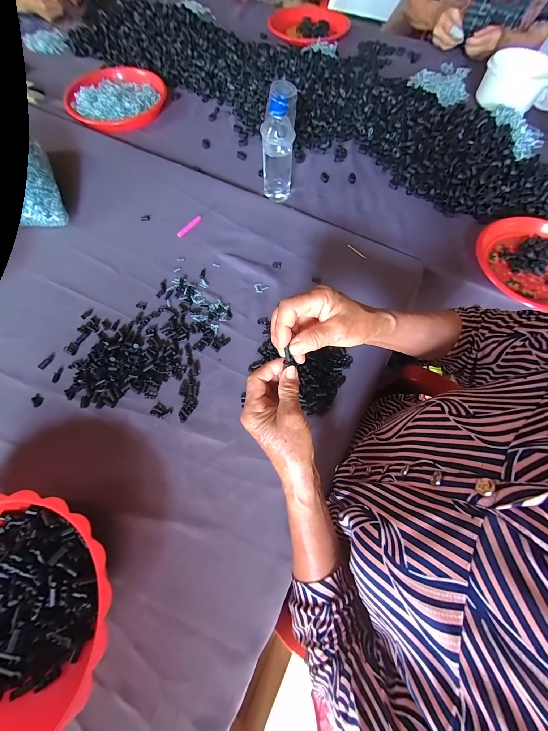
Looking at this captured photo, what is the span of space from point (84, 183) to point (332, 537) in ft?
2.616

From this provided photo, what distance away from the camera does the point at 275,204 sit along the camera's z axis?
0.573 metres

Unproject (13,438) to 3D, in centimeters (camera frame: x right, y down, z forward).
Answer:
(-38.4, 10.8, 38.5)

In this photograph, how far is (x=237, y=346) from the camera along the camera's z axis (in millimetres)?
445

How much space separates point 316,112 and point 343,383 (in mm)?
731

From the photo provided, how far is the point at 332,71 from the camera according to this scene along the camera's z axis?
2.262 feet

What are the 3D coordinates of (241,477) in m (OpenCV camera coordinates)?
(-0.047, 0.160, 0.373)

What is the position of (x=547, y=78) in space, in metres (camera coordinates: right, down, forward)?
(0.738, -0.775, 0.705)

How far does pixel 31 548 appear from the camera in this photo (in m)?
0.286

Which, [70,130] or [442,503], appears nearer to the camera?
[442,503]

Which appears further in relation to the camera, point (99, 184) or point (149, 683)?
point (99, 184)

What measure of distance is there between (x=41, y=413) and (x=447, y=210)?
87.8 centimetres

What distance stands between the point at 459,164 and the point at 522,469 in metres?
0.720

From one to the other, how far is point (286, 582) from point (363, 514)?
172mm

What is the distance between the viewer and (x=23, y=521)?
1.008ft

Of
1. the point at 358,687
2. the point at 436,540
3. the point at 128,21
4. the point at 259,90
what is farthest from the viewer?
the point at 128,21

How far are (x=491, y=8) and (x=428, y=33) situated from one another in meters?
0.178

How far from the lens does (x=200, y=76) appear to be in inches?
29.35

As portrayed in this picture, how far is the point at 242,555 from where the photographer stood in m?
0.338

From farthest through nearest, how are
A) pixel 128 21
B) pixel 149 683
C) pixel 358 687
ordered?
pixel 128 21 > pixel 149 683 > pixel 358 687

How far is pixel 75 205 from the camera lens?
548 mm

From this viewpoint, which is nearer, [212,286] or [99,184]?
[212,286]

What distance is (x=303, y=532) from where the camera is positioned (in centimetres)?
24.7
